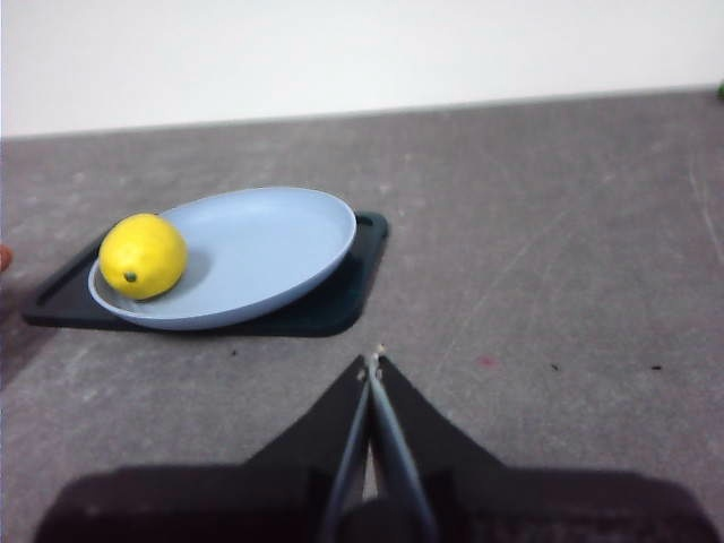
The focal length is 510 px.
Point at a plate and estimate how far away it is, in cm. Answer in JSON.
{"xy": [266, 242], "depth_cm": 42.6}
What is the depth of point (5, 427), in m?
0.30
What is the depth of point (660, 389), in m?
0.26
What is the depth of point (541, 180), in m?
0.49
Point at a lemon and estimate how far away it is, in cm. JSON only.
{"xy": [143, 256], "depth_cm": 34.8}
